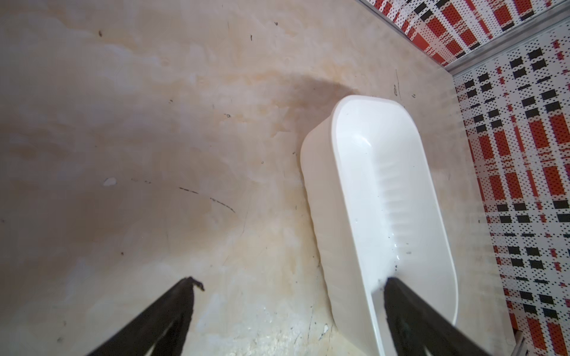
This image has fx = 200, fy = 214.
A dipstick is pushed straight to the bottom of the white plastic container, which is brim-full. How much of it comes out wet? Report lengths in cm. ~6.2 cm.
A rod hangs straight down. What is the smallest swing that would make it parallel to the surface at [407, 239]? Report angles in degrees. ~4°.
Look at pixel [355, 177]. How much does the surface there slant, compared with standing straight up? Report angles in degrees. ~88°.
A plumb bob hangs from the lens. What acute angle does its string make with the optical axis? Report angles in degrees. ~34°.
